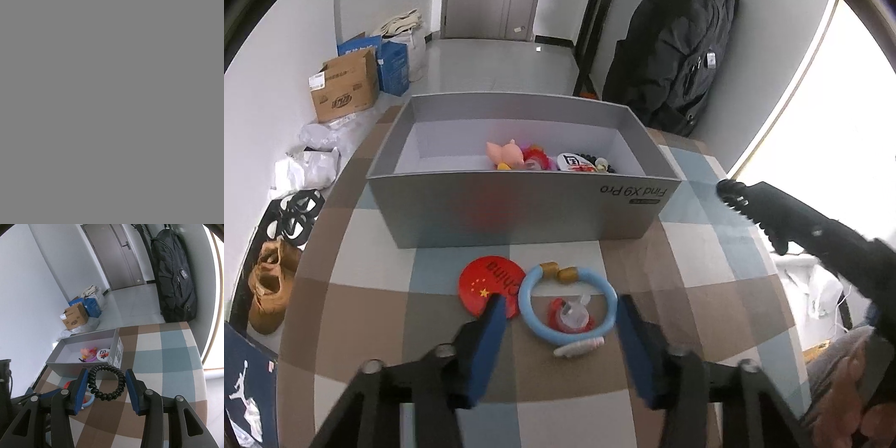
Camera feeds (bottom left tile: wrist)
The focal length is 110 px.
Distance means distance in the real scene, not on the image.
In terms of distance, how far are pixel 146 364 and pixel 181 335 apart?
12.3 cm

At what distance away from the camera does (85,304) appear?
1.270 meters

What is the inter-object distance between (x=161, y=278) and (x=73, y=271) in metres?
1.567

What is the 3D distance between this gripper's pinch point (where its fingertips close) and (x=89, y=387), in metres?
0.033

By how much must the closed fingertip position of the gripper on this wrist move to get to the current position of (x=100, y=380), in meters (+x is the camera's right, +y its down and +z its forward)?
(-0.022, 0.050, 0.089)

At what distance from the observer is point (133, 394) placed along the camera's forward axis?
0.077 metres

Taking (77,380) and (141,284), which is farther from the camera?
(141,284)

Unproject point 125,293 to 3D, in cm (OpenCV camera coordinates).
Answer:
(26.7, -85.7, 199.6)

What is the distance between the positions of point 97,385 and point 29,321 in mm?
1029

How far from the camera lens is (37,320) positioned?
90.9 centimetres

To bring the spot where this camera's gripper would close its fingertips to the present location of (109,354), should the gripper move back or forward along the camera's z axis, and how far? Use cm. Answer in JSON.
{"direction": "forward", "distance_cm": 5.4}

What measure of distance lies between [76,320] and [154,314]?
869 millimetres

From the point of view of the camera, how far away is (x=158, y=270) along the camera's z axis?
0.331m

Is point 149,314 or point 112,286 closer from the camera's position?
point 149,314

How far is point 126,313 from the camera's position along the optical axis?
1330mm

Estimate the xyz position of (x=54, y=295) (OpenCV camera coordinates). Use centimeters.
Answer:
(-69.1, -51.1, 109.9)

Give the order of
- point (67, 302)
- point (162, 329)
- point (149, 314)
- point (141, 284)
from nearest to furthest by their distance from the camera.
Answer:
point (162, 329) < point (149, 314) < point (67, 302) < point (141, 284)

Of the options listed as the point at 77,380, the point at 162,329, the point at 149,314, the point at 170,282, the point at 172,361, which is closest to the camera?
the point at 77,380

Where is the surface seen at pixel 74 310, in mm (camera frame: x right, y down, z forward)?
(-402, -283, 1074)

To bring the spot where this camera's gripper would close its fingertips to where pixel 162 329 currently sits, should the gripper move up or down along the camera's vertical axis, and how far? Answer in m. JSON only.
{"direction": "up", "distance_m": 0.065}

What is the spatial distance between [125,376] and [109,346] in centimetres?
16.1

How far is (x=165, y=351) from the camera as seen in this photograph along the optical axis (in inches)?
8.36

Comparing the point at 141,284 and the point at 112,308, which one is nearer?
the point at 112,308

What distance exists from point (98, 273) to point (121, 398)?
2.476 m

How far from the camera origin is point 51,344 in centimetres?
105.0

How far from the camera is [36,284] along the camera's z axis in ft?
2.800

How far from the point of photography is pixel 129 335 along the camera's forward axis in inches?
11.88
